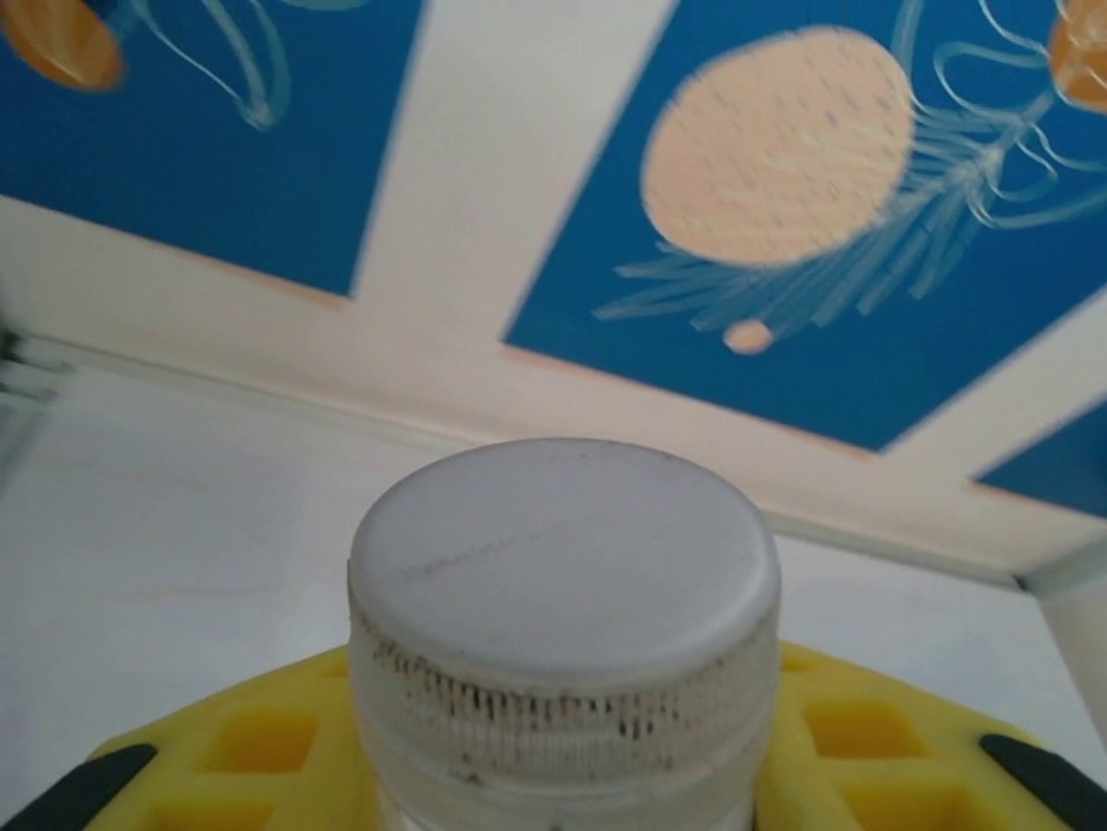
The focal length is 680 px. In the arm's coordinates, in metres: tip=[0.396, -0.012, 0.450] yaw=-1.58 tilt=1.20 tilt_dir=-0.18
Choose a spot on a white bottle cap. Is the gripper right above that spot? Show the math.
White bottle cap: at (566, 598)
Going straight down, the gripper lands at: (565, 667)
Gap right in the image: about -0.015 m
Gap up in the image: about -0.007 m (measured in the arm's xy plane; from this camera angle, the point appears above the landing spot)
Image right, in the arm's axes = (cos(yaw), sin(yaw)) = (cos(-1.58), sin(-1.58)) = (-0.009, -1.000)
Image up, in the arm's axes = (-sin(yaw), cos(yaw)) = (1.000, -0.009)
Move = gap right * image right + gap up * image up = -0.015 * (-0.009, -1.000) + (-0.007) * (1.000, -0.009) = (-0.007, 0.015) m
New position = tip + move = (0.396, -0.012) + (-0.007, 0.015) = (0.389, 0.003) m
Distance to move = sqrt((-0.007)^2 + 0.015^2) = 0.017 m
Lined up (within 0.02 m)? 0.017 < 0.02, so yes
